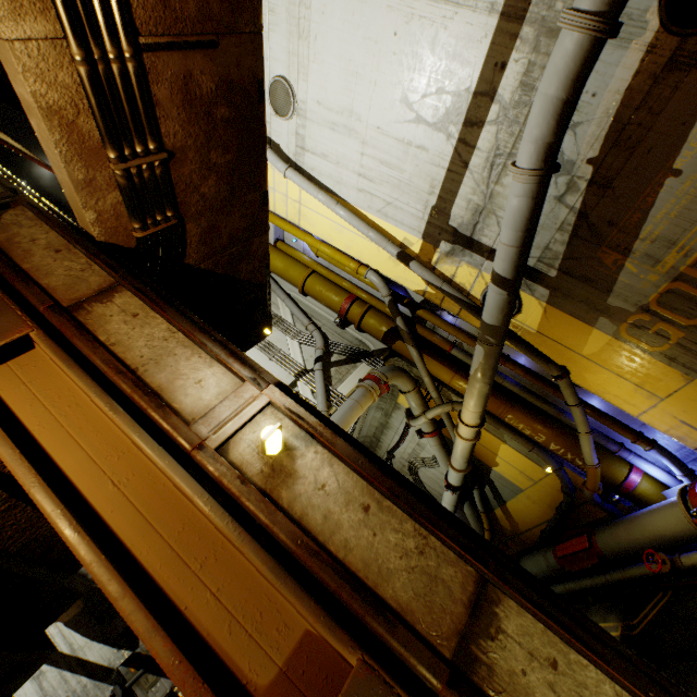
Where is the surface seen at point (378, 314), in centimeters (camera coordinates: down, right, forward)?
(-98, 85, 991)

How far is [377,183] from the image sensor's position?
754 centimetres

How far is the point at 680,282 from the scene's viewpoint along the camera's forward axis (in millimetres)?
5363

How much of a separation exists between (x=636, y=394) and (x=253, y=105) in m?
7.98

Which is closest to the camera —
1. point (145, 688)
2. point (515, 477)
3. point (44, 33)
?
point (44, 33)

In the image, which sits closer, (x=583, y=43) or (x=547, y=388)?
(x=583, y=43)

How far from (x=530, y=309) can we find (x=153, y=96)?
6.87 m

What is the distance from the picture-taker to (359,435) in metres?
13.7

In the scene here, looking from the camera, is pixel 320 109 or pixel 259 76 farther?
pixel 320 109

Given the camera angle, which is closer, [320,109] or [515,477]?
[320,109]

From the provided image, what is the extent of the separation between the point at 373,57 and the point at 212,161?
4.69 metres

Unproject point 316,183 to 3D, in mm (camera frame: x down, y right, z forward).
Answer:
(-4043, -787, 8539)

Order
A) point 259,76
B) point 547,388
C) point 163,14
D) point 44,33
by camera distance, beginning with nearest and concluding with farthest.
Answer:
point 44,33 < point 163,14 < point 259,76 < point 547,388

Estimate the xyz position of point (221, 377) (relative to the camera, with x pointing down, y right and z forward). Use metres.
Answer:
(0.18, -0.80, 2.20)

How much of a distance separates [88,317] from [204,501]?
159 centimetres

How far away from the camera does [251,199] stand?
4.10 m

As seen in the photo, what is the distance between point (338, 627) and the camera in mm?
1423

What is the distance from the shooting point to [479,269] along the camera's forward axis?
7.22m

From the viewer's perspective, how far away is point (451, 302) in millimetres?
8086

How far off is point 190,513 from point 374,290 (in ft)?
28.7

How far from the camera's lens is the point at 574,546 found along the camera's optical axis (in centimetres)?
851

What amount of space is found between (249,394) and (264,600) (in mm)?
1028

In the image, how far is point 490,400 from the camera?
8742mm
